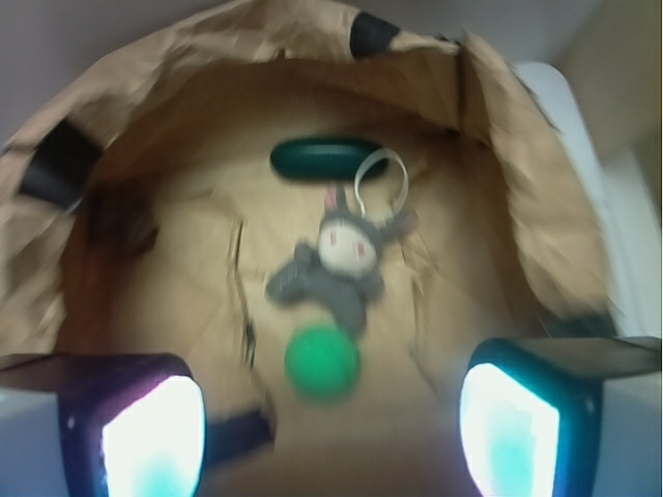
- nearest to cam (the point at 448,68|the point at 268,211): The point at 448,68
- the point at 315,132 distance from lens: 21 cm
- 3D distance between the point at 226,246 and the point at 268,211: 3 cm
- line length the point at 315,132 to the point at 203,226: 9 cm
